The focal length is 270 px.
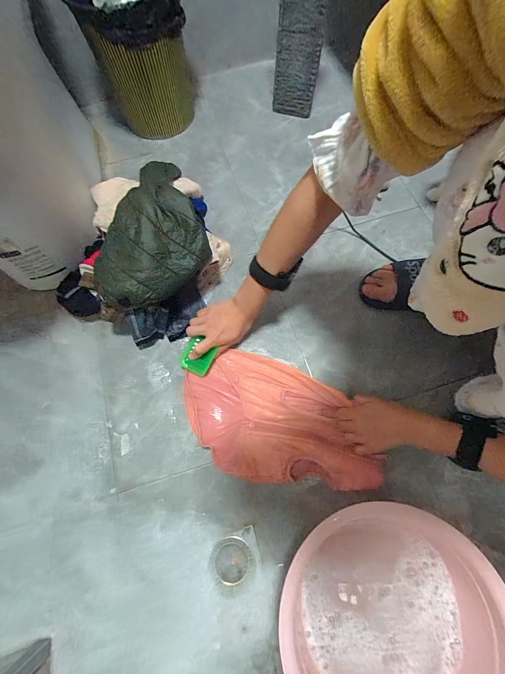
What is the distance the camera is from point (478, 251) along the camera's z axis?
0.525 ft

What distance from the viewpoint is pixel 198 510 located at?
1.538 ft

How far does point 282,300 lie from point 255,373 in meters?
0.169

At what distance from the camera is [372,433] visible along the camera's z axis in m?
0.446

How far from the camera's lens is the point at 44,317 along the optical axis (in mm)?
589

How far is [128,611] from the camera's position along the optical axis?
0.418m

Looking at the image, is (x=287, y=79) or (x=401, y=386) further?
(x=287, y=79)

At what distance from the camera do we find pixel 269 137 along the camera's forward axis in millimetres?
756

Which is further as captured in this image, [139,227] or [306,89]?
[306,89]

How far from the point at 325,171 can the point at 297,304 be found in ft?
0.985

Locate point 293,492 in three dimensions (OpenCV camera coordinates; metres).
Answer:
(0.068, 0.263, 0.462)

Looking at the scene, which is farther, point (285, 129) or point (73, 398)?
point (285, 129)

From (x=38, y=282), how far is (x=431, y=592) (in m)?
0.893

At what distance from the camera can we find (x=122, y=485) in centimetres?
47.6

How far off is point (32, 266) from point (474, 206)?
0.695 meters

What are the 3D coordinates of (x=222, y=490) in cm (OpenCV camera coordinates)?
(-5.2, 26.9, 47.9)

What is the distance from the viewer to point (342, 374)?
532 millimetres

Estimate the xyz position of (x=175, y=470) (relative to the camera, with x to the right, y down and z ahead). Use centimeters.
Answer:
(-13.6, 23.6, 48.6)

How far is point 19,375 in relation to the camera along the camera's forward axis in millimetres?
540

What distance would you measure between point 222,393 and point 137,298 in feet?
0.752

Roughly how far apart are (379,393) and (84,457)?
0.553m
